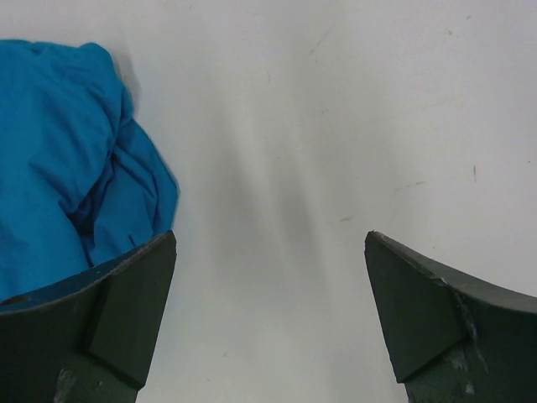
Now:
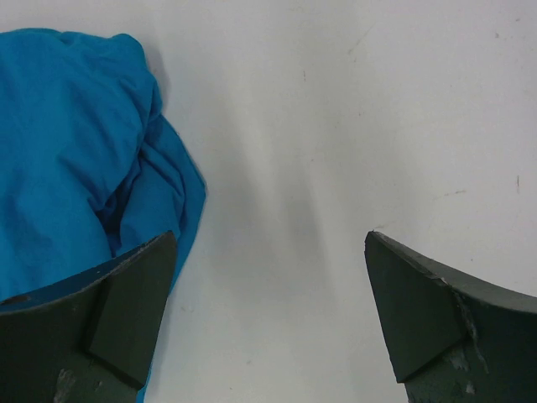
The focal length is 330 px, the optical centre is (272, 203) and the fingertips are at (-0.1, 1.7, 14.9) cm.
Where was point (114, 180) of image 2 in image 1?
[86, 183]
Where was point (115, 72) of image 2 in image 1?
[83, 81]
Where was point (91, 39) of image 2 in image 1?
[59, 48]
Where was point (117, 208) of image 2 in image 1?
[91, 211]
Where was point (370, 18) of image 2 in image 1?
[329, 19]
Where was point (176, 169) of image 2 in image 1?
[148, 171]
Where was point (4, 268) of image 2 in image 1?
out of view
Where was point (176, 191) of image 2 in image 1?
[149, 193]
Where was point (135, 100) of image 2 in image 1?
[105, 106]
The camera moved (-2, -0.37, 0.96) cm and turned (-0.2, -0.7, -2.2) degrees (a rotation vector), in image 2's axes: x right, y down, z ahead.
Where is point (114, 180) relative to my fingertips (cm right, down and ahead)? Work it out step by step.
In image 1: (86, 183)
Lens distortion: small
With the camera's turn undone = (86, 183) rotated by (0.2, 0.7, 2.2) degrees = (92, 175)
Shift in x = 92 - 114 = -22 px
Pixels from centre = 92 - 272 = -180 px
Depth = (focal length * move right - pixels from centre * move ahead) / shift = (330 * (-2) - (-180) * 0.96) / (-22) = (-660 - (-172.8)) / (-22) = -487.2 / (-22) = 22.1 cm
Right of the camera = (x - centre x) * depth / focal length = (114 - 272) * 22.1 / 330 = -10.6 cm
Down from the camera = (y - centre y) * depth / focal length = (180 - 203) * 22.1 / 330 = -1.5 cm
From the fingertips = (right, down, depth) - fingertips = (-10.6, -1.5, 22.1) - (-0.1, 1.7, 14.9) = (-10.5, -3.2, 7.2) cm
Between the fingers? no
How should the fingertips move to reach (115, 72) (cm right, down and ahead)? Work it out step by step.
In image 1: (83, 81)
Lens distortion: small
With the camera's turn undone = (83, 81) rotated by (0.2, 0.7, 2.2) degrees = (93, 73)
Shift in x = 93 - 115 = -22 px
Pixels from centre = 93 - 272 = -179 px
Depth = (focal length * move right - pixels from centre * move ahead) / shift = (330 * (-2) - (-179) * 0.96) / (-22) = (-660 - (-171.84)) / (-22) = -488.16 / (-22) = 22.2 cm
Right of the camera: about -10.7 cm
Down from the camera: about -8.9 cm
From the fingertips = (right, down, depth) - fingertips = (-10.7, -8.9, 22.2) - (-0.1, 1.7, 14.9) = (-10.6, -10.6, 7.3) cm
Between the fingers? no
